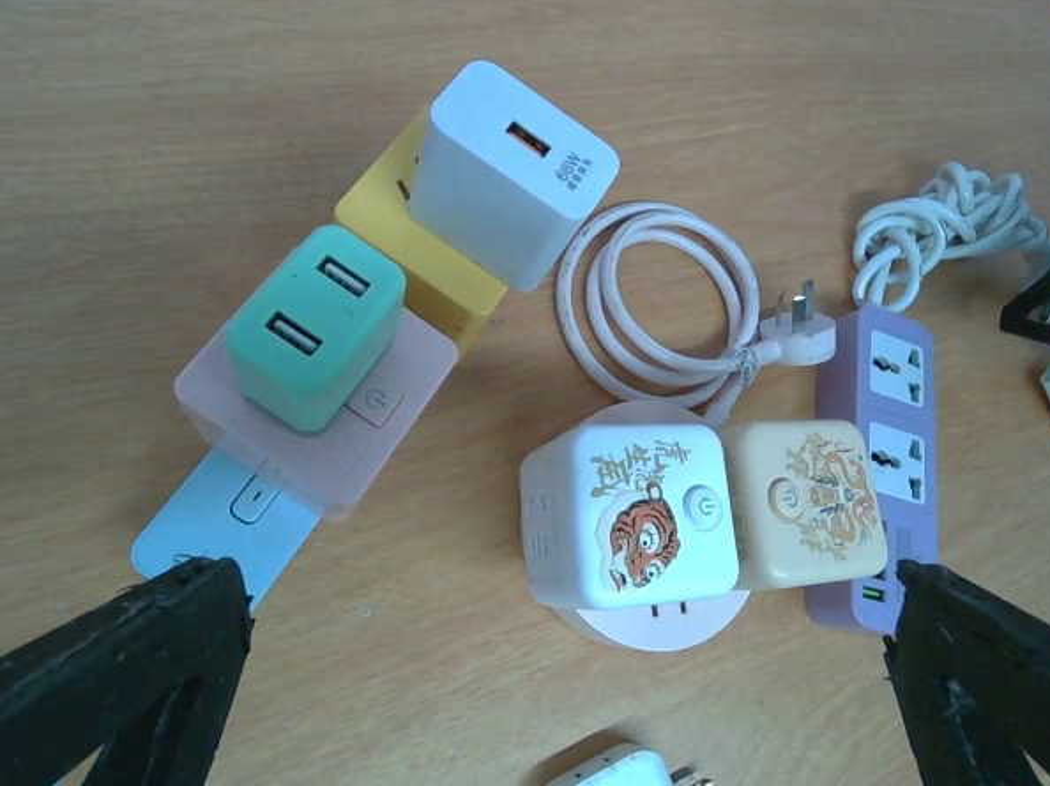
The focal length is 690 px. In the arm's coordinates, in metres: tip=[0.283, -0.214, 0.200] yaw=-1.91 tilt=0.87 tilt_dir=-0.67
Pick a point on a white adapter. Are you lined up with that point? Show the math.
White adapter: pixel (513, 175)
Going straight down, the gripper lands at: (387, 609)
Gap right in the image ~ 0.004 m
Gap up in the image ~ 0.105 m
Image right, in the arm's axes = (cos(yaw), sin(yaw)) = (cos(-1.91), sin(-1.91)) = (-0.333, -0.943)
Image up, in the arm's axes = (-sin(yaw), cos(yaw)) = (0.943, -0.333)
Move = gap right * image right + gap up * image up = 0.004 * (-0.333, -0.943) + 0.105 * (0.943, -0.333) = (0.098, -0.039) m
Target = tip + move = (0.283, -0.214) + (0.098, -0.039) = (0.381, -0.253) m
Length of the move = sqrt(0.098**2 + (-0.039)**2) = 0.105 m
Lined up (within 0.02 m)? 0.105 >= 0.02, so no
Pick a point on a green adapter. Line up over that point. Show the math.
Green adapter: pixel (304, 340)
Going straight down, the gripper lands at: (387, 609)
Gap right in the image ~ -0.040 m
Gap up in the image ~ 0.056 m
Image right, in the arm's axes = (cos(yaw), sin(yaw)) = (cos(-1.91), sin(-1.91)) = (-0.333, -0.943)
Image up, in the arm's axes = (-sin(yaw), cos(yaw)) = (0.943, -0.333)
Move = gap right * image right + gap up * image up = -0.040 * (-0.333, -0.943) + 0.056 * (0.943, -0.333) = (0.066, 0.019) m
Target = tip + move = (0.283, -0.214) + (0.066, 0.019) = (0.349, -0.195) m
Length of the move = sqrt(0.066**2 + 0.019**2) = 0.069 m
Lined up to begin with (within 0.02 m)? 0.069 >= 0.02, so no
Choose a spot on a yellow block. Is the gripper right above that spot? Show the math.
Yellow block: pixel (449, 292)
Going straight down, the gripper lands at: (387, 609)
Gap right in the image ~ -0.001 m
Gap up in the image ~ 0.093 m
Image right, in the arm's axes = (cos(yaw), sin(yaw)) = (cos(-1.91), sin(-1.91)) = (-0.333, -0.943)
Image up, in the arm's axes = (-sin(yaw), cos(yaw)) = (0.943, -0.333)
Move = gap right * image right + gap up * image up = -0.001 * (-0.333, -0.943) + 0.093 * (0.943, -0.333) = (0.088, -0.030) m
Target = tip + move = (0.283, -0.214) + (0.088, -0.030) = (0.371, -0.244) m
Length of the move = sqrt(0.088**2 + (-0.030)**2) = 0.093 m
Lined up (within 0.02 m)? 0.093 >= 0.02, so no
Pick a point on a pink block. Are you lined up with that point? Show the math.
Pink block: pixel (327, 468)
Going straight down, the gripper lands at: (387, 609)
Gap right in the image ~ -0.030 m
Gap up in the image ~ 0.035 m
Image right, in the arm's axes = (cos(yaw), sin(yaw)) = (cos(-1.91), sin(-1.91)) = (-0.333, -0.943)
Image up, in the arm's axes = (-sin(yaw), cos(yaw)) = (0.943, -0.333)
Move = gap right * image right + gap up * image up = -0.030 * (-0.333, -0.943) + 0.035 * (0.943, -0.333) = (0.043, 0.017) m
Target = tip + move = (0.283, -0.214) + (0.043, 0.017) = (0.326, -0.197) m
Length of the move = sqrt(0.043**2 + 0.017**2) = 0.046 m
Lined up (within 0.02 m)? 0.046 >= 0.02, so no
